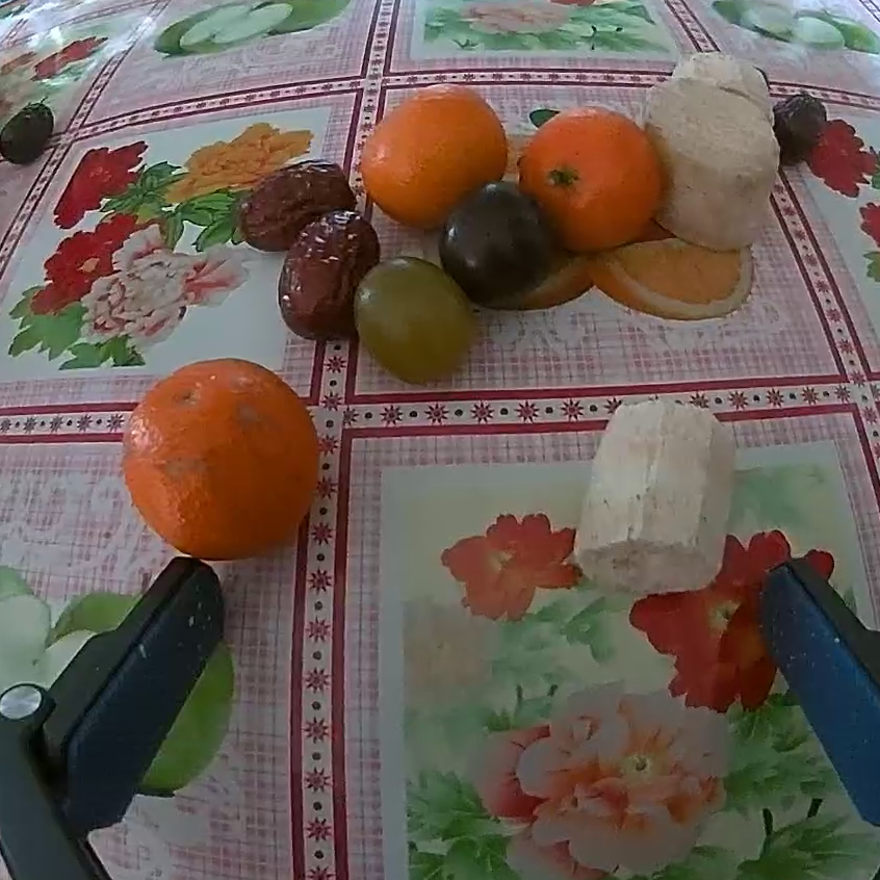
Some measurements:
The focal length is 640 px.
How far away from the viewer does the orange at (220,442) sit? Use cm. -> 9.6 centimeters
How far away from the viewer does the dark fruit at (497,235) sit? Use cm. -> 12.9 centimeters
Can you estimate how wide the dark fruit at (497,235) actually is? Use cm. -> 2.4 centimeters
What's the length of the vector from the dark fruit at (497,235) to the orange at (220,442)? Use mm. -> 68 millimeters
